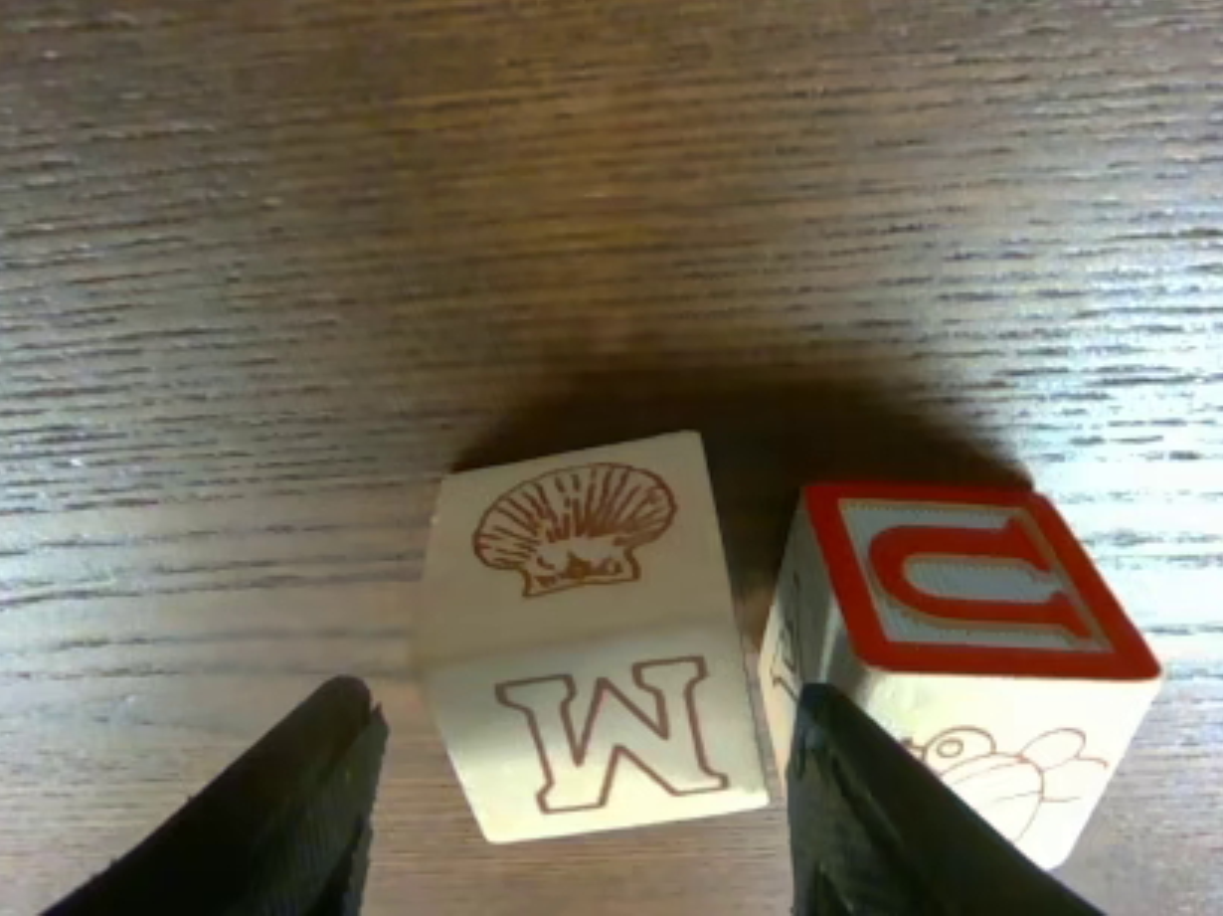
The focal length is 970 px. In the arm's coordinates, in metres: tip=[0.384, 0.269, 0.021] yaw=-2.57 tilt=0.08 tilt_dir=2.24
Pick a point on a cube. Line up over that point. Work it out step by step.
Cube: pixel (574, 642)
Where the gripper would land: (574, 730)
Offset right in the image ≈ 0.001 m
Offset up in the image ≈ 0.010 m
Image right, in the arm's axes = (cos(yaw), sin(yaw)) = (cos(-2.57), sin(-2.57)) = (-0.841, -0.541)
Image up, in the arm's axes = (-sin(yaw), cos(yaw)) = (0.541, -0.841)
Move = offset right · image right + offset up · image up = 0.001 · (-0.841, -0.541) + 0.010 · (0.541, -0.841) = (0.005, -0.009) m
Target = tip + move = (0.384, 0.269) + (0.005, -0.009) = (0.389, 0.260) m
Distance to move = √(0.005² + (-0.009)²) = 0.010 m
Lined up before the move (within 0.02 m)? 0.010 < 0.02, so yes
